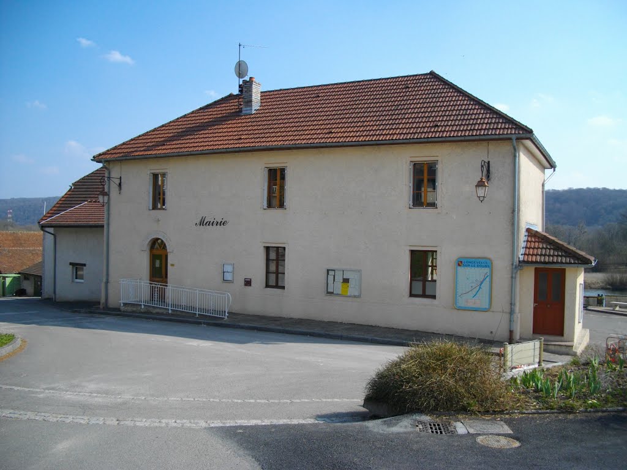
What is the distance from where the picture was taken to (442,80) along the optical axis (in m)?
18.6

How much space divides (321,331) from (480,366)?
338 inches

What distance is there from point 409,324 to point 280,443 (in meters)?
10.3

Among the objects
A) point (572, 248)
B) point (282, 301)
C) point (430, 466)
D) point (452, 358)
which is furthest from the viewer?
point (282, 301)

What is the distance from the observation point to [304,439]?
649 centimetres

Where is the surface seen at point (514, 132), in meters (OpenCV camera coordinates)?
(5.35, -2.73, 14.73)

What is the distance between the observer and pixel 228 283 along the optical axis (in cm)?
1906

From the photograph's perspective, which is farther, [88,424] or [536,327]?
[536,327]

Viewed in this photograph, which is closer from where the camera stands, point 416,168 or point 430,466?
point 430,466

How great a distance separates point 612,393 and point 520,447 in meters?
2.40

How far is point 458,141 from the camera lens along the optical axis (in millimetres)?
15500

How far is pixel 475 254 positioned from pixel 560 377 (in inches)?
304

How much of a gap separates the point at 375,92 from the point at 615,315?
1708 cm

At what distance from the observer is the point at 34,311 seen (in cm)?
2175

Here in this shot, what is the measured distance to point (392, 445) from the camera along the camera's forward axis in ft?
20.4

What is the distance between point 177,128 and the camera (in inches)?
849

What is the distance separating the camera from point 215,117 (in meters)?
21.4

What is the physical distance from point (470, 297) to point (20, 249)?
4752cm

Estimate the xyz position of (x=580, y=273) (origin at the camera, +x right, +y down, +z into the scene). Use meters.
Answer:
(7.89, 1.13, 16.31)

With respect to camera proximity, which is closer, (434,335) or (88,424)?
(88,424)

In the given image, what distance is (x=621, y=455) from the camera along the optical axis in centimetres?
571

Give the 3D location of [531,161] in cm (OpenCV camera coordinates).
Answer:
(678, -228, 1722)

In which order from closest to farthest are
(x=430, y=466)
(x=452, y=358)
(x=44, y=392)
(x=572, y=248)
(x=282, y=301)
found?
(x=430, y=466)
(x=452, y=358)
(x=44, y=392)
(x=572, y=248)
(x=282, y=301)
